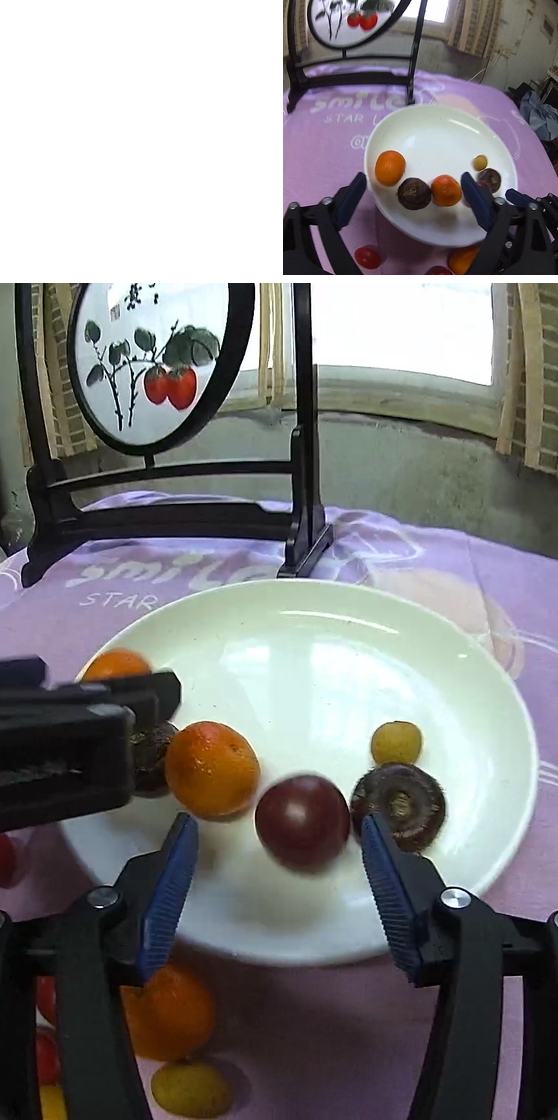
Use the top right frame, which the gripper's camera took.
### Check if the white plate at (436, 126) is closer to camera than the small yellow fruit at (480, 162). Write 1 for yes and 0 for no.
0

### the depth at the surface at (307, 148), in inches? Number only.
6.8

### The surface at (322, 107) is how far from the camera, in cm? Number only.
24.6

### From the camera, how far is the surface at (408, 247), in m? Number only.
0.121

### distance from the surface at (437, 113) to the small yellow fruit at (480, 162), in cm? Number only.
13.2

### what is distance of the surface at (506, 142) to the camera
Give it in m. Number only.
0.277

